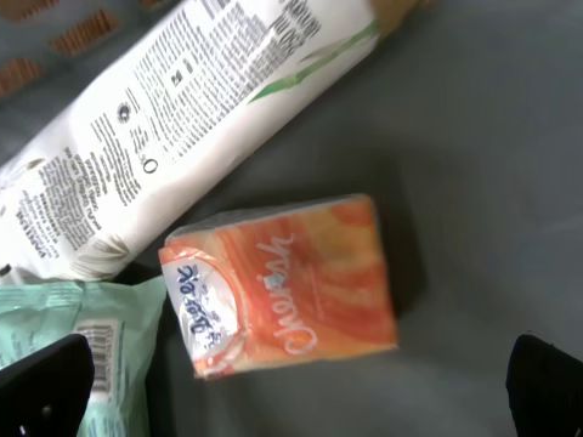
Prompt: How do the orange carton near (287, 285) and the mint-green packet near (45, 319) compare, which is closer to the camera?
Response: the orange carton

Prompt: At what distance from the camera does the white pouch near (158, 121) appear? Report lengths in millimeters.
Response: 133 millimeters

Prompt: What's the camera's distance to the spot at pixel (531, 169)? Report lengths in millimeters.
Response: 144 millimeters

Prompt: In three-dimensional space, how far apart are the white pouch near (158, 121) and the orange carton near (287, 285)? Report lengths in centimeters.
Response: 7.0 centimeters

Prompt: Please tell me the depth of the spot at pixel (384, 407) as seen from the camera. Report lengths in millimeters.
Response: 157 millimeters

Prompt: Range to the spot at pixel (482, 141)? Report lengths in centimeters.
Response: 14.7 centimeters

